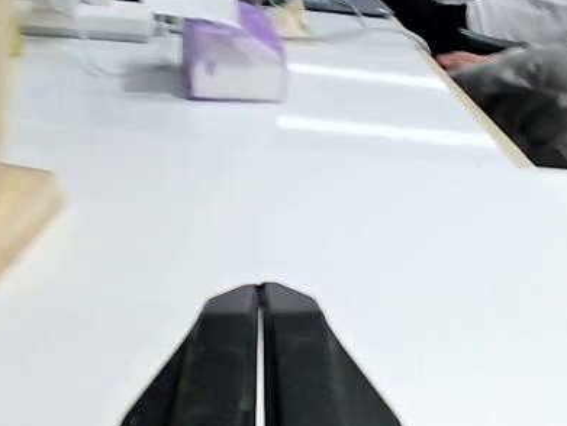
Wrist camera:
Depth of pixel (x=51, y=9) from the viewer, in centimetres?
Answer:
Depth: 54.4 cm.
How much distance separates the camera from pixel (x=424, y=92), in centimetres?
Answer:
It's about 55.1 cm away.
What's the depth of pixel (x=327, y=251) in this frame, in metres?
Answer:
About 0.268 m from the camera.
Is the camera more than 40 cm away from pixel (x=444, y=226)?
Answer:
no
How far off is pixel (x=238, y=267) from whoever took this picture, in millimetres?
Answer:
Its depth is about 244 mm.
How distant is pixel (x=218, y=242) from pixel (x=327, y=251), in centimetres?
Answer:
Roughly 6.6 cm.
